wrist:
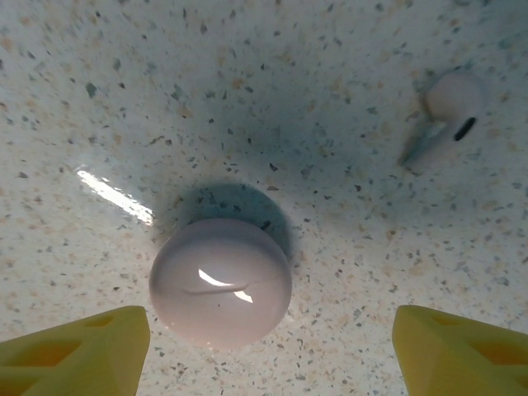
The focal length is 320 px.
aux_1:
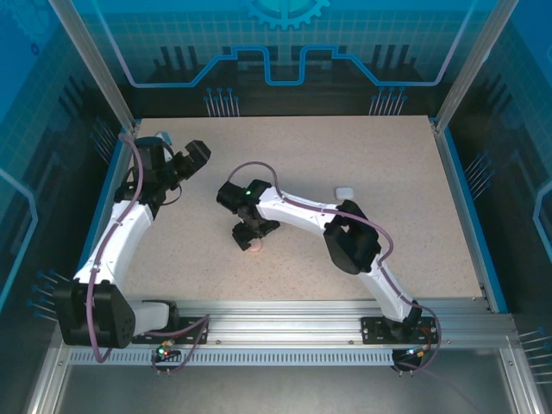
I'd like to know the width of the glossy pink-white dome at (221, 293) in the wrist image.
~5 cm.
